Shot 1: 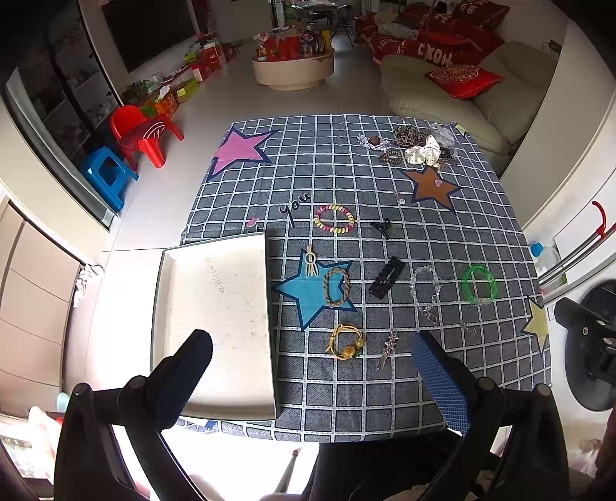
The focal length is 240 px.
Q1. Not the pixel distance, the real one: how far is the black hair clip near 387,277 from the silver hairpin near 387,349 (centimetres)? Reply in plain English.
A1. That's roughly 11.5 centimeters.

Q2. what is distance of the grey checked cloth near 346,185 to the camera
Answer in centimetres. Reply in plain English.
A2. 46.1 centimeters.

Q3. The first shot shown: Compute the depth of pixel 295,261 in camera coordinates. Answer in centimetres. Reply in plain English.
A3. About 39.5 centimeters.

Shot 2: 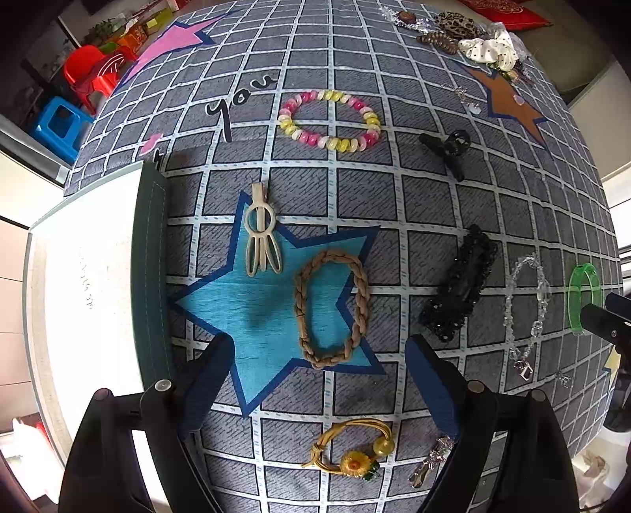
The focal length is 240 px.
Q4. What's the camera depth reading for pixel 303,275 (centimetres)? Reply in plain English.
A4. The depth is 13.3 centimeters.

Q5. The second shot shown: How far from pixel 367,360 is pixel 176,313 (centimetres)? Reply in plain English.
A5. roughly 11.9 centimeters

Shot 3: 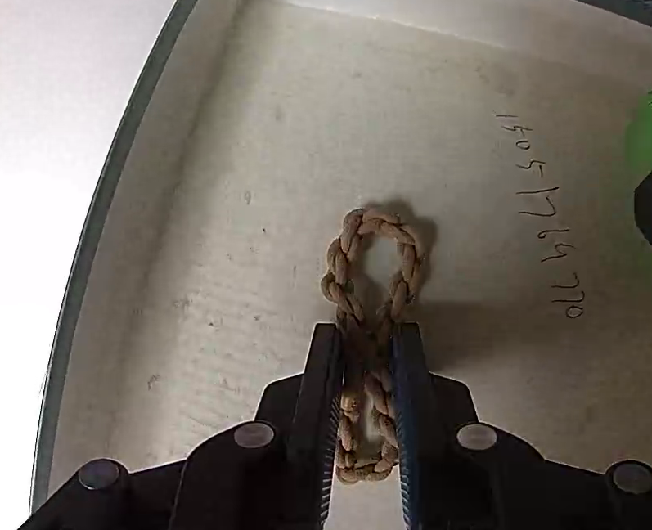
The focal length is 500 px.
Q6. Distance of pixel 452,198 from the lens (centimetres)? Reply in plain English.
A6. Roughly 13.5 centimeters.

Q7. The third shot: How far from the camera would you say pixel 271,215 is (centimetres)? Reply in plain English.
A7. 13.8 centimeters from the camera.

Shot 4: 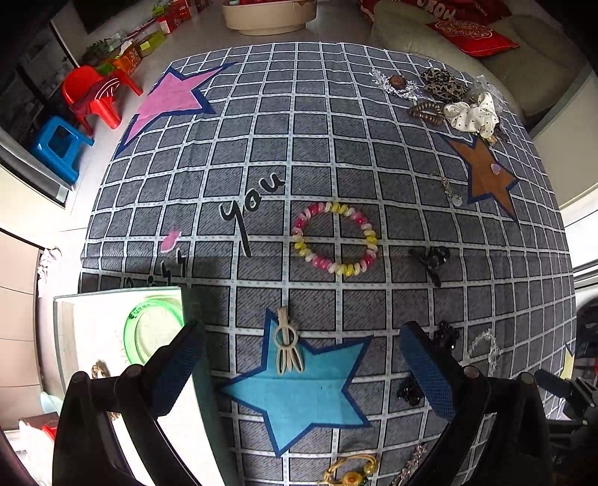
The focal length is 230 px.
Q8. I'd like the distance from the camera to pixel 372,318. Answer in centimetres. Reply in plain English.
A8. Maybe 17.8 centimeters.

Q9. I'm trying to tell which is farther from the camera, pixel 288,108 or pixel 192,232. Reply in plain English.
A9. It's pixel 288,108.

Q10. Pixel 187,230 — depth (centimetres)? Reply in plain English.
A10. I'd say 19.6 centimeters.

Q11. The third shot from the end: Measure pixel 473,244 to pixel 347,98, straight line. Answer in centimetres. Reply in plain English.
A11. Best guess: 13.9 centimeters.

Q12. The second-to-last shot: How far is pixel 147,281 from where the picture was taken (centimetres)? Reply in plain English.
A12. Estimated at 13.3 centimeters.

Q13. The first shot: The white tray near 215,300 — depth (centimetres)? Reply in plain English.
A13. Roughly 36.8 centimeters.

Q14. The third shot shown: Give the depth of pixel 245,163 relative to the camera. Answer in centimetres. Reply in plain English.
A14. I'd estimate 14.1 centimeters.

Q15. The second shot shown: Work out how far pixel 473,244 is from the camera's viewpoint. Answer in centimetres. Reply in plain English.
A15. That's 13.5 centimeters.

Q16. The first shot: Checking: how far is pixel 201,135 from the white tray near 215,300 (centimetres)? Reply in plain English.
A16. Somewhere around 175.3 centimeters.

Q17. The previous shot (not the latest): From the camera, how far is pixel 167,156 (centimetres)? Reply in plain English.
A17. It's roughly 13.0 centimeters from the lens.

